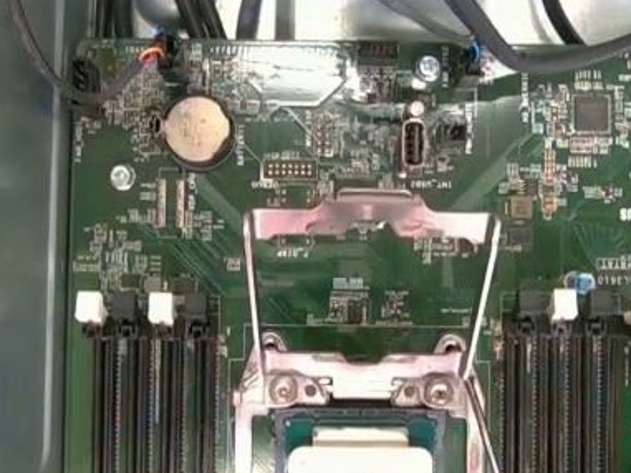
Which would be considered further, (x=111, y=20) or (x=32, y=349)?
(x=111, y=20)

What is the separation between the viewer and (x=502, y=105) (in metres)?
0.206

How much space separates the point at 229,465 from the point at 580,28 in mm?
182

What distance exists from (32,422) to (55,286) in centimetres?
4.0

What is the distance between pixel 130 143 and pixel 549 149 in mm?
131

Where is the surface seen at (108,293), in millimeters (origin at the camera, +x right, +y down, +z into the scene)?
(-63, 18, 203)

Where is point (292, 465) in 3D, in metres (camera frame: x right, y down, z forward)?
(-0.007, 0.065, 0.185)

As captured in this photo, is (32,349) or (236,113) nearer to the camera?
(32,349)

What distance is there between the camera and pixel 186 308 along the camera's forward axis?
0.192m

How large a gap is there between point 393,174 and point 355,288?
3.7cm

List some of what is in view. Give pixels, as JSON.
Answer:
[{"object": "cover", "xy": [373, 215]}]

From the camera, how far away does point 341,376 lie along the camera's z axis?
194mm

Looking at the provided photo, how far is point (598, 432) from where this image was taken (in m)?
0.192

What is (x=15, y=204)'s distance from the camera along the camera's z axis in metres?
0.179

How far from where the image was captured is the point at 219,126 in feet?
0.660

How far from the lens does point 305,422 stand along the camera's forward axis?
193 mm

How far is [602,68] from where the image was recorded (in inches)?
8.11
